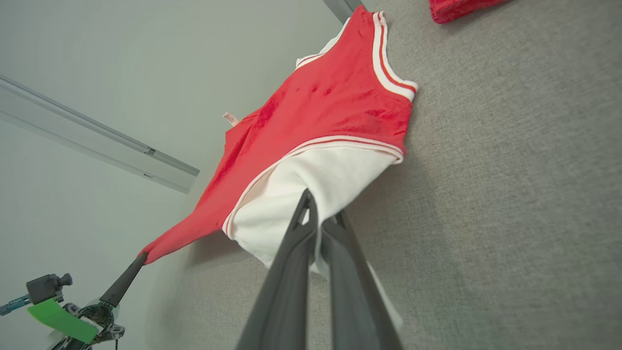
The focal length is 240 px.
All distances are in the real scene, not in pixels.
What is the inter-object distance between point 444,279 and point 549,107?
9.9 cm

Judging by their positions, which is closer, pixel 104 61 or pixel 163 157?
pixel 104 61

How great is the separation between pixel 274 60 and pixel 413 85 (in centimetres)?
64.3

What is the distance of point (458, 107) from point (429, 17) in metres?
0.101

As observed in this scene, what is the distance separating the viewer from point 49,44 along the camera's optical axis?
26.89 inches

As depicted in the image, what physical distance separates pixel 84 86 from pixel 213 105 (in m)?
0.448

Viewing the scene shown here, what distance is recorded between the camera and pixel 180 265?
44.0 centimetres

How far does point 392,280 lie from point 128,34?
2.983 ft

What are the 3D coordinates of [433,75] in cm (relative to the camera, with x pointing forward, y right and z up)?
(16.8, 8.6, 7.0)

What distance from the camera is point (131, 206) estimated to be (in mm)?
946

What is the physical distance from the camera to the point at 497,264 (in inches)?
4.31

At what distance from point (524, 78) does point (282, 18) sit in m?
0.648

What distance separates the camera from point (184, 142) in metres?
1.038

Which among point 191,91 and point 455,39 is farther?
point 191,91

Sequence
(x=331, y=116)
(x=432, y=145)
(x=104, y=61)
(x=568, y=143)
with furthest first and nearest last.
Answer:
(x=104, y=61), (x=331, y=116), (x=432, y=145), (x=568, y=143)

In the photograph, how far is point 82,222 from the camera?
2.686ft

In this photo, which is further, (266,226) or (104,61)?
(104,61)

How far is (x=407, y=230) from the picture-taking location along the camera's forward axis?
144mm

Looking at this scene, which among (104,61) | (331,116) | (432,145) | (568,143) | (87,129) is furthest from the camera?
(87,129)

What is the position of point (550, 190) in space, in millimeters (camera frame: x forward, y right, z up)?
(103, 106, -7)

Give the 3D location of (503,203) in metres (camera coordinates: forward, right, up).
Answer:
(0.114, 0.093, -0.014)

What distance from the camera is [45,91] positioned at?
0.810 m

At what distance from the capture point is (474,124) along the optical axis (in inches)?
5.34
